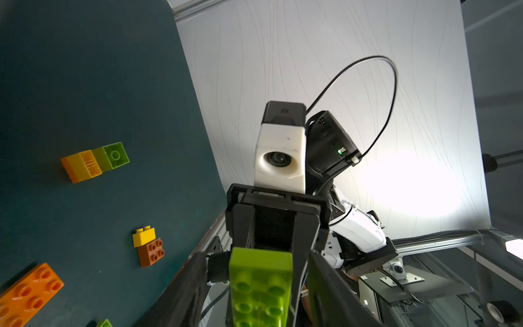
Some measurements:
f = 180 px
- Give the straight-line distance between the lime square brick at (260,269) and the tool tip. No need to be exact. Tell me briefly.
- Approximately 2 cm.
